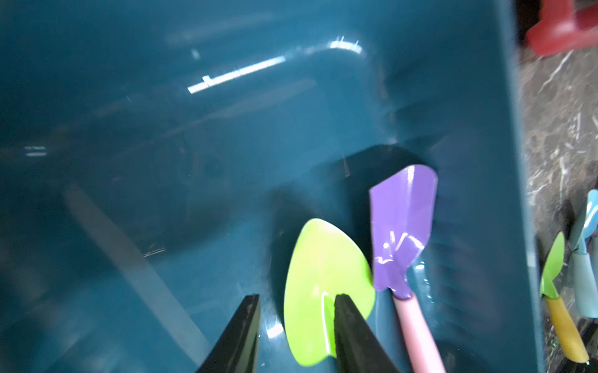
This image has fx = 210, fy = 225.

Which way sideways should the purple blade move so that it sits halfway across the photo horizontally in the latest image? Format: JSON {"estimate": "left"}
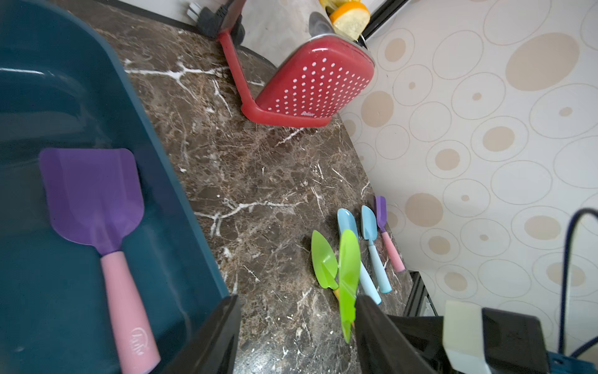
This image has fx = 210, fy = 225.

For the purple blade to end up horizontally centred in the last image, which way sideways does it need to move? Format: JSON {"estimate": "right"}
